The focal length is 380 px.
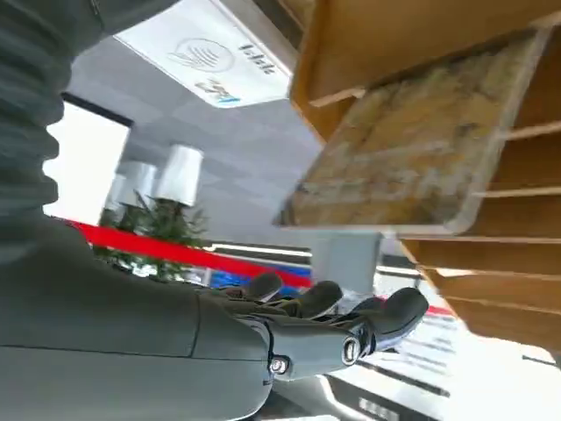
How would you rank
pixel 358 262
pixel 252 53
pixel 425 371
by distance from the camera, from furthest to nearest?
pixel 425 371, pixel 358 262, pixel 252 53

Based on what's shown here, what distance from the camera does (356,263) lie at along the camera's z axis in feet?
4.428

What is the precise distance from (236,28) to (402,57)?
0.298 feet

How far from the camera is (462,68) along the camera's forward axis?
0.090 meters

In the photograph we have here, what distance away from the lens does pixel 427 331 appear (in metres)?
4.919

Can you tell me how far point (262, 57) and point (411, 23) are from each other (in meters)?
0.092

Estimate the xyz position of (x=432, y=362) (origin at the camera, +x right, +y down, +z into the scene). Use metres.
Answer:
(1.963, 1.967, 4.722)

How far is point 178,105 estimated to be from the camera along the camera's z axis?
227.6cm

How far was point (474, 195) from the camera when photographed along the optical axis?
59mm

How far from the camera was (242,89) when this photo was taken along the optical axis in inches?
8.77

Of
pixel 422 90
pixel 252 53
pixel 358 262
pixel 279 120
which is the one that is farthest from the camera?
pixel 279 120

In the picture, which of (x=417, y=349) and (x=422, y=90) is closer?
(x=422, y=90)

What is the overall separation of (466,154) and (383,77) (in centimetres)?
5.5

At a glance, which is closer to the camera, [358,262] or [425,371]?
[358,262]

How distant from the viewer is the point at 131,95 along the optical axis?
7.538 ft

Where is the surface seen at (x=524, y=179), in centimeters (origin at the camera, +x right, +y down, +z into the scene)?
(7.8, -1.0, 11.5)

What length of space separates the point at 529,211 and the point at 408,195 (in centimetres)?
9.4

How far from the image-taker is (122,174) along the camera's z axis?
368.1cm

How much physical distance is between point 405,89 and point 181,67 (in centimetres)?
14.9

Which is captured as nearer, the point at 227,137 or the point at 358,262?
the point at 358,262

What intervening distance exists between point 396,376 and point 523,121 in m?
5.659

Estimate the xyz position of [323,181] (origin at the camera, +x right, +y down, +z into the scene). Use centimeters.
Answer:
(1.1, -0.7, 9.6)

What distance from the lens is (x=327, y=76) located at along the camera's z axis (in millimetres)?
135
